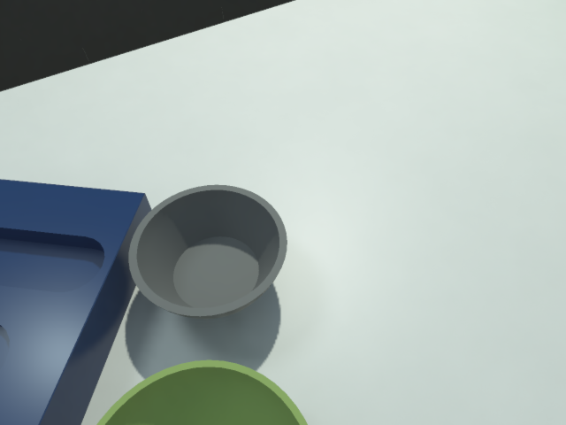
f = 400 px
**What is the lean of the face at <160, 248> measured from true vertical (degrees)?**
24°

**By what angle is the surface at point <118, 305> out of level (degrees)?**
90°

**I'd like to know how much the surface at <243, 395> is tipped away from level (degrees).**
57°

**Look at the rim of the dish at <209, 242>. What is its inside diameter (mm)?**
82mm

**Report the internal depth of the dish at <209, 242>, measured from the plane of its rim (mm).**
33mm

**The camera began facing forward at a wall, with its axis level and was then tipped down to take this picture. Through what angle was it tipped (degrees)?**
51°

